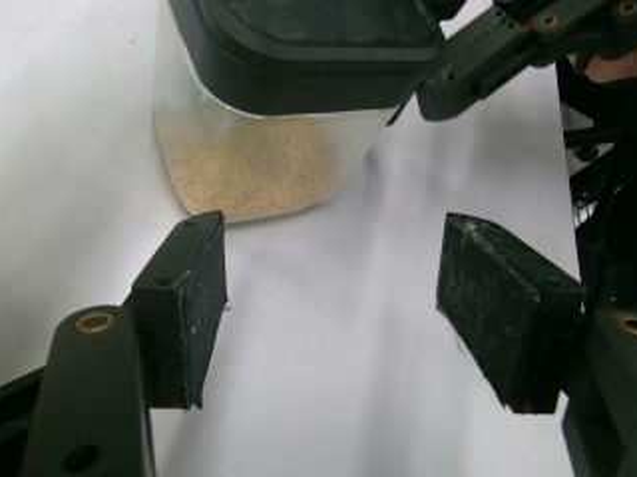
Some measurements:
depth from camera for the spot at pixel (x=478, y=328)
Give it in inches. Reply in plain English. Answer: The spot at pixel (x=478, y=328) lies at roughly 3.6 in from the camera.
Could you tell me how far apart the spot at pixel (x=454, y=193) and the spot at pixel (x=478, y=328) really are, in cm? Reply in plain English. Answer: From the spot at pixel (x=454, y=193) to the spot at pixel (x=478, y=328) it is 15.1 cm.
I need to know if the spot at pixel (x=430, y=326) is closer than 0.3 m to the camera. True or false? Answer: true
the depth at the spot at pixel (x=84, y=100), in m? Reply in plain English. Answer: The camera is separated from the spot at pixel (x=84, y=100) by 0.176 m.
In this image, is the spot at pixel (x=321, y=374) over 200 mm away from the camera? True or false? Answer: false
